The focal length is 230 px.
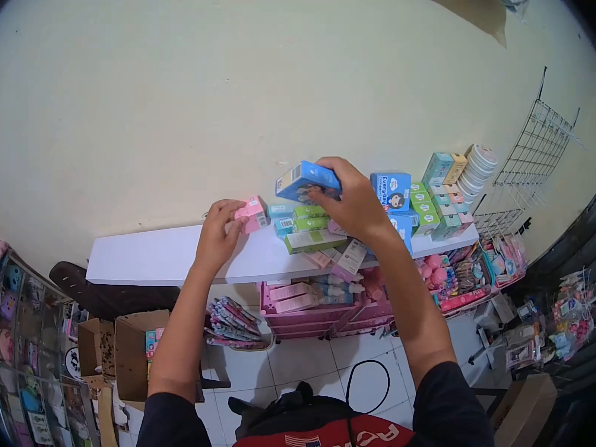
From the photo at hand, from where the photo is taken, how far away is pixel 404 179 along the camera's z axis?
45.8cm

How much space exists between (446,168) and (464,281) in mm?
682

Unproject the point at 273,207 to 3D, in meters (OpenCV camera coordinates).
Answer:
(-0.057, -0.038, 0.538)

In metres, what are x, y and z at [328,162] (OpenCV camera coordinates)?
(0.044, -0.088, 0.322)

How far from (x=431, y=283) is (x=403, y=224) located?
378mm

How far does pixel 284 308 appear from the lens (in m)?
0.60

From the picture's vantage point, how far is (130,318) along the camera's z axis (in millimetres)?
731

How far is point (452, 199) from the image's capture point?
0.47 m

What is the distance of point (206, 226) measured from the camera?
0.41 metres

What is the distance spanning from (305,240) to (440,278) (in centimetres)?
49.2

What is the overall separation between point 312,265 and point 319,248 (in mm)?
72

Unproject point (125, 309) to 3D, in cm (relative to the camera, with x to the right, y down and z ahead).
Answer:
(-80.3, 41.3, 79.6)

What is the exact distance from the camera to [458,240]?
51.3 centimetres

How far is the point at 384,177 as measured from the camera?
17.94 inches

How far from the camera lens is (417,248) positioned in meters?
0.51

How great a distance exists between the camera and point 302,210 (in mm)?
477

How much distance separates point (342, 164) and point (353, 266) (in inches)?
7.87
